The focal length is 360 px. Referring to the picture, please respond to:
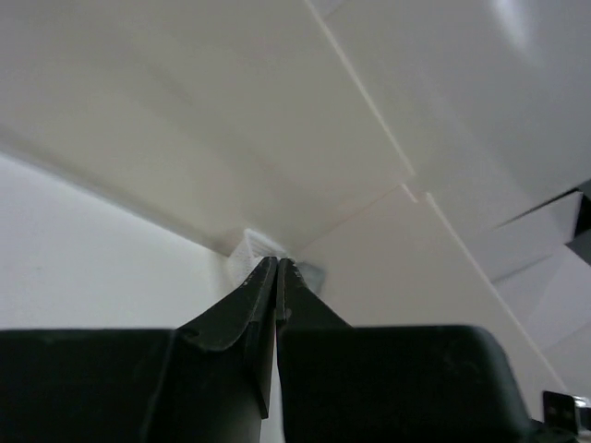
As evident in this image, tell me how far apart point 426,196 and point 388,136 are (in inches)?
9.59

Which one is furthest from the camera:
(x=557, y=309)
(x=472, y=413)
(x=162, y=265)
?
(x=557, y=309)

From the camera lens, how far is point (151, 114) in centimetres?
64.2

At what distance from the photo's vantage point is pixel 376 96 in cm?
75.7

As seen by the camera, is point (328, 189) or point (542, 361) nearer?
point (542, 361)

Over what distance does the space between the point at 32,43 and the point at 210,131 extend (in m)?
0.30

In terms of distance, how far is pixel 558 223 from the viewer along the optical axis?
1520mm

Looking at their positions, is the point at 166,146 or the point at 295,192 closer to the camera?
the point at 166,146

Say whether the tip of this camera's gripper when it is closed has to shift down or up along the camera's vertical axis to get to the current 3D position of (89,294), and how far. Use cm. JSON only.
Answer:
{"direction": "down", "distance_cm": 9.5}

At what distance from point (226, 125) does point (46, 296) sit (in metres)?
0.42

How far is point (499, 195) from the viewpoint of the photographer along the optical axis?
3.956ft

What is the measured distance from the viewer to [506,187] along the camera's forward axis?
118.8 cm

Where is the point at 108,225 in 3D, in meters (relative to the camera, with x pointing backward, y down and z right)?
(-0.702, -0.002, -0.353)

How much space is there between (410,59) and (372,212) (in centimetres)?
44.3

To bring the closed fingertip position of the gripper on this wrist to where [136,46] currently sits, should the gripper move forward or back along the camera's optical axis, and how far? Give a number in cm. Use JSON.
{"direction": "forward", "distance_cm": 39.6}

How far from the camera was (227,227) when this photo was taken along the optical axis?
96.3 cm

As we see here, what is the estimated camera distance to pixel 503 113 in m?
0.91

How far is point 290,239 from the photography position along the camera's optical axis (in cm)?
109.3

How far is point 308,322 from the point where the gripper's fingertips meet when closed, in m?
0.07

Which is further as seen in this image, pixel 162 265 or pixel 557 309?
pixel 557 309

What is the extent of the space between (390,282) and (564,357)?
121.9cm

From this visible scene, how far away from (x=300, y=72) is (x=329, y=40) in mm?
73

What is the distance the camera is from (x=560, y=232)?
160.0 cm

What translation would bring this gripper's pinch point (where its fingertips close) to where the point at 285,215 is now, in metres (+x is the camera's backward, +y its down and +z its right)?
(-0.843, -0.047, -0.003)

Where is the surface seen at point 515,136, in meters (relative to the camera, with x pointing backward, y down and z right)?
(-0.996, -0.253, 0.635)

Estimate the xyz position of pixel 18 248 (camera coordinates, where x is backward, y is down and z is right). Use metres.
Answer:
(-0.527, 0.033, -0.399)

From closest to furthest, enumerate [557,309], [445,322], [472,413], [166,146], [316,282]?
[472,413], [166,146], [445,322], [316,282], [557,309]
